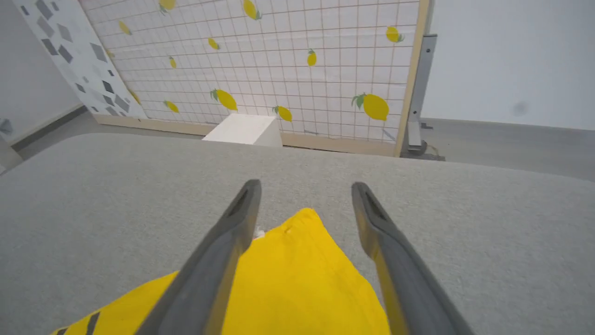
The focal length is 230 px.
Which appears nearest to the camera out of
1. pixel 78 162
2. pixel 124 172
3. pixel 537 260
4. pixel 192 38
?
pixel 537 260

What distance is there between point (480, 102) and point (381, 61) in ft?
1.360

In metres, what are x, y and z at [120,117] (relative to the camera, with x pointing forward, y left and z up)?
(1.325, 1.047, 0.292)

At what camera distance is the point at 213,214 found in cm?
26.5

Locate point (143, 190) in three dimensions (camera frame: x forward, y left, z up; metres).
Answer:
(0.315, 0.214, -0.033)

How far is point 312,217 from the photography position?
24.0 centimetres

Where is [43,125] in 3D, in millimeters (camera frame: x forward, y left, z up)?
(1267, 1486, 238)

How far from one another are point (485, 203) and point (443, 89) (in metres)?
0.694

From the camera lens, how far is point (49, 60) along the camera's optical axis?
1.197 metres

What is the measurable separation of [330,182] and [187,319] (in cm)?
24.6

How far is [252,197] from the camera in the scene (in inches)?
3.70

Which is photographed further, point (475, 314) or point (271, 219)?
point (271, 219)

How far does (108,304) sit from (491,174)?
43.2 cm

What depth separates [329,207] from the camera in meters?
0.254

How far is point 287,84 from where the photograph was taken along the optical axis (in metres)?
0.803

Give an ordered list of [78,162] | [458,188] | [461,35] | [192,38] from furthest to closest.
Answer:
[192,38] → [461,35] → [78,162] → [458,188]

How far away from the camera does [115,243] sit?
0.249 m

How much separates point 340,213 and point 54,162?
1.836ft

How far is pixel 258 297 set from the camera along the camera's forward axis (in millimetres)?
186

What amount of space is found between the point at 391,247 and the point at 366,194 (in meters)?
0.029

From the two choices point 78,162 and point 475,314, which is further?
point 78,162

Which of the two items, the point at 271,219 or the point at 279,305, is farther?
the point at 271,219

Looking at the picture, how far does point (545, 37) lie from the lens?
1.977 ft
